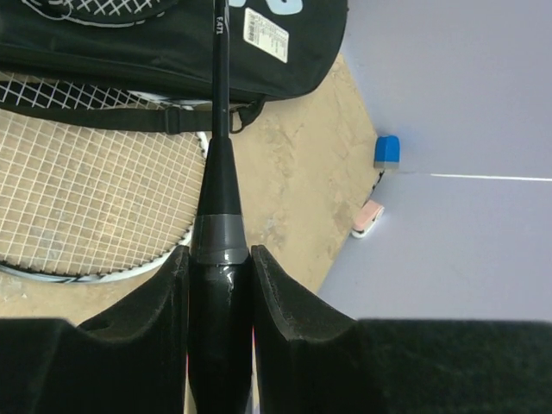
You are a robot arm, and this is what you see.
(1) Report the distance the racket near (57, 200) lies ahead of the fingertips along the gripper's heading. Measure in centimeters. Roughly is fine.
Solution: Looks like 11 centimeters.
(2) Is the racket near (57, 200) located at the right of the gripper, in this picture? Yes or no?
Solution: no
